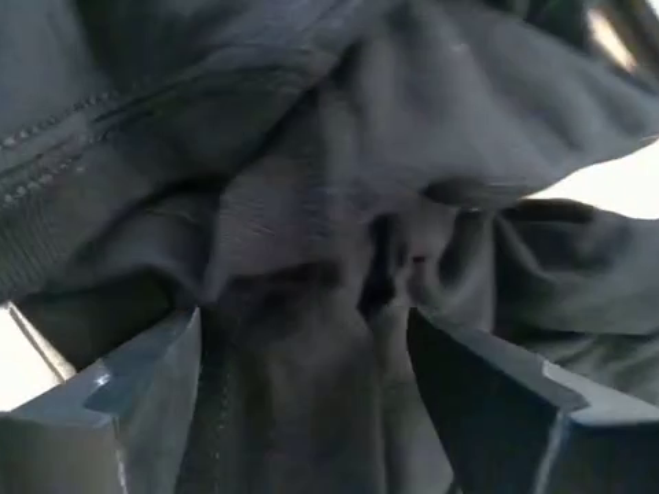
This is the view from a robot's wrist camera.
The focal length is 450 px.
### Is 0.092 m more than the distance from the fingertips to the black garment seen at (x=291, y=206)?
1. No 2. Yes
2

